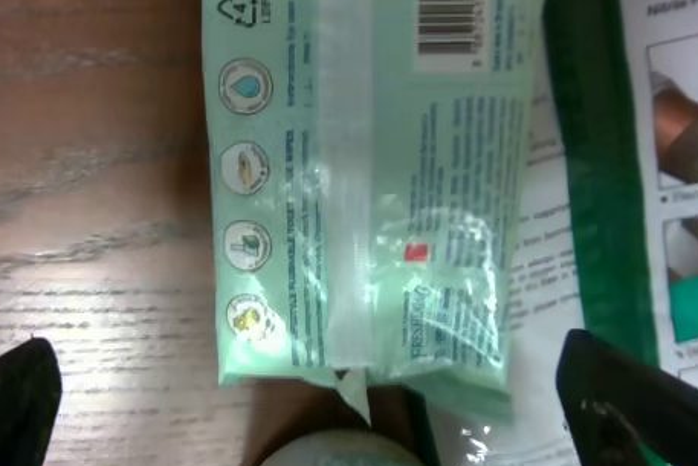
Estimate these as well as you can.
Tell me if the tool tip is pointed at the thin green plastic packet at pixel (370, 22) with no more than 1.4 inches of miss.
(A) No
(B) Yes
(A) No
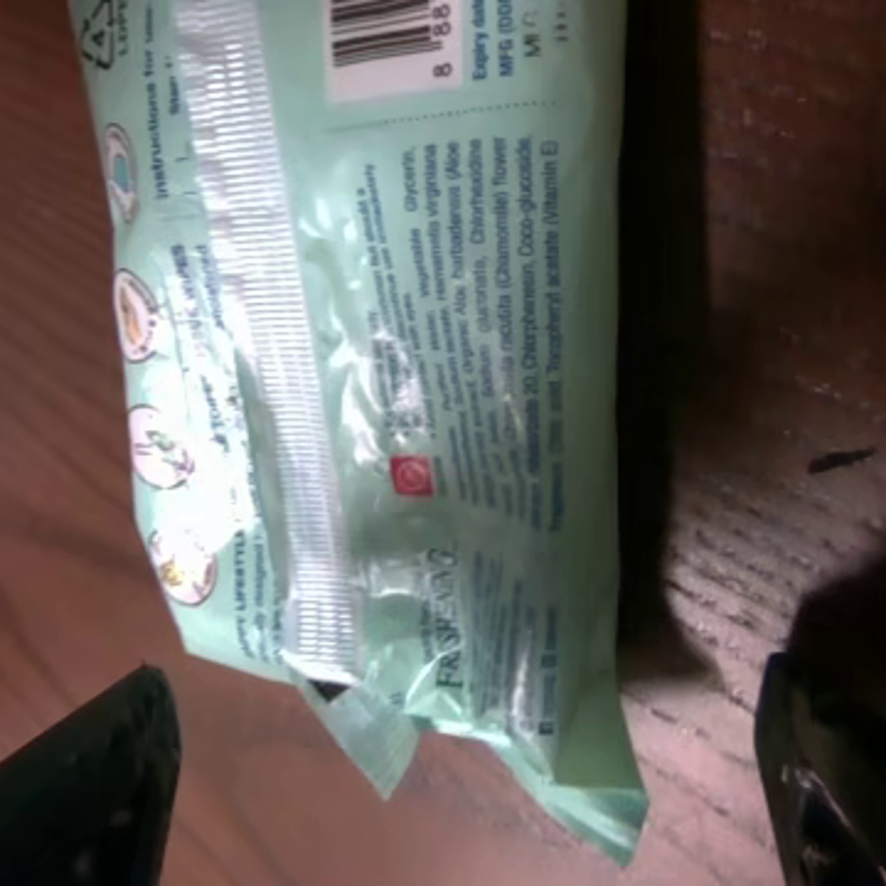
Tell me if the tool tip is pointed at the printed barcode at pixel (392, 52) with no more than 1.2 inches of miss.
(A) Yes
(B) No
(B) No
